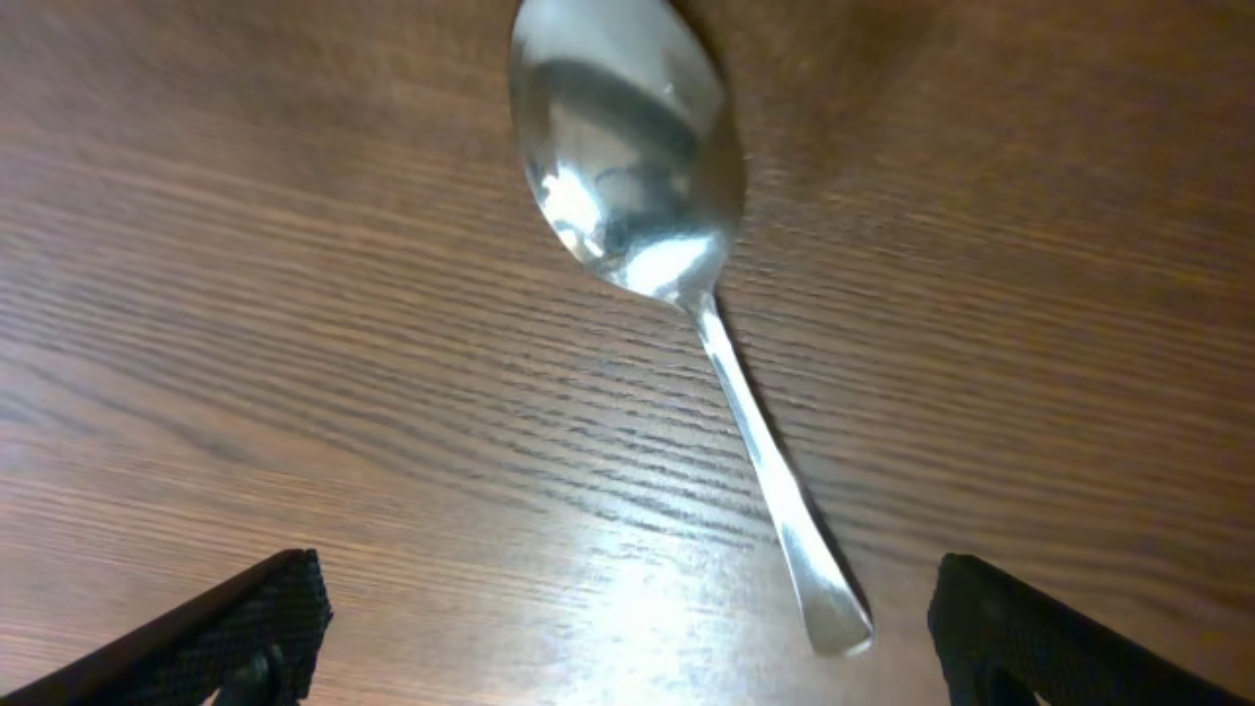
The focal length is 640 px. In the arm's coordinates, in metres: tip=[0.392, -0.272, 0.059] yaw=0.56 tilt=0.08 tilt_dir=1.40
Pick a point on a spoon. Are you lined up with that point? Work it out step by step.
Spoon: at (620, 108)
Spot straight below the gripper: (609, 397)
Error right in the image: about 0.002 m
Error up in the image: about 0.066 m
Image right, in the arm's axes = (cos(yaw), sin(yaw)) = (cos(0.56), sin(0.56)) = (0.847, 0.531)
Image up, in the arm's axes = (-sin(yaw), cos(yaw)) = (-0.531, 0.847)
Move = error right * image right + error up * image up = 0.002 * (0.847, 0.531) + 0.066 * (-0.531, 0.847) = (-0.033, 0.057) m
Target = tip + move = (0.392, -0.272) + (-0.033, 0.057) = (0.359, -0.215) m
Distance to move = sqrt((-0.033)^2 + 0.057^2) = 0.066 m
Lined up (within 0.02 m)? 0.066 >= 0.02, so no
